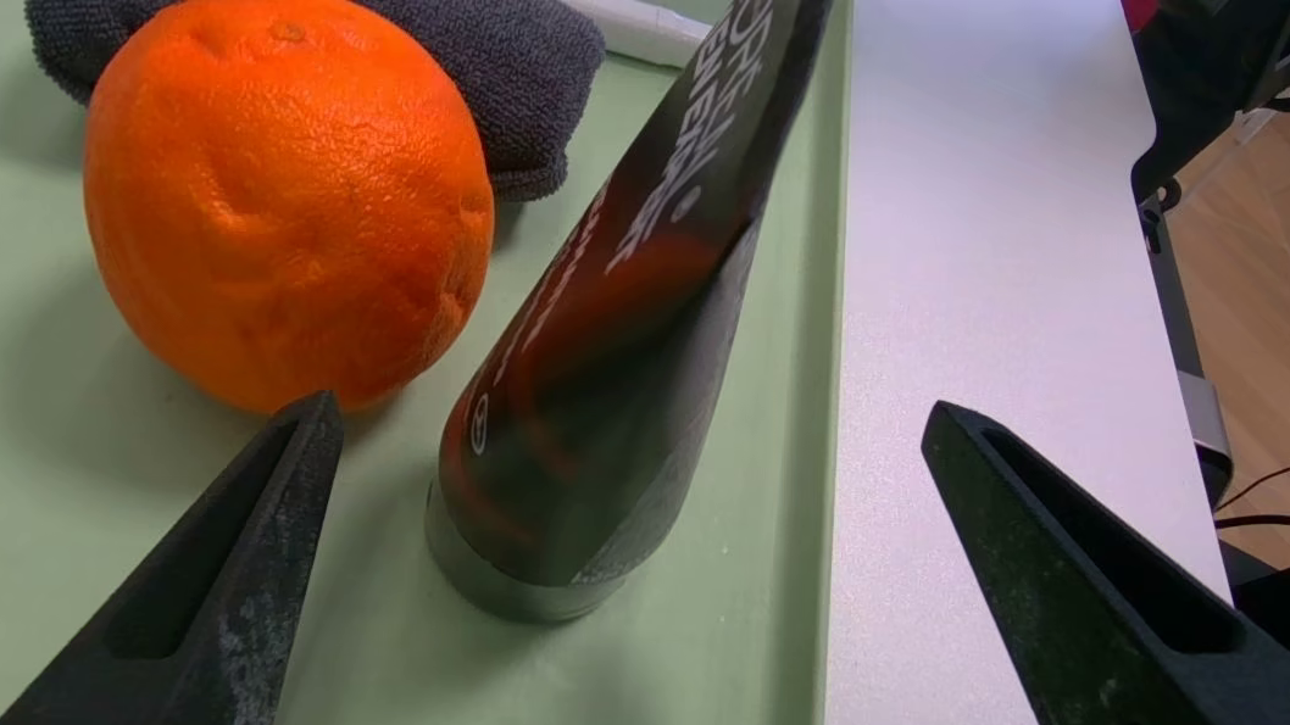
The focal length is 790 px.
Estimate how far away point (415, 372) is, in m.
0.16
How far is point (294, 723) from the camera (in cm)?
14.6
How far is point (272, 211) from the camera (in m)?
0.12
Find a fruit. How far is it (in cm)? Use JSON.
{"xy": [288, 187], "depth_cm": 12.2}
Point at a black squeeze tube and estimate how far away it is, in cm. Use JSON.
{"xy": [574, 430], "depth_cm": 9.6}
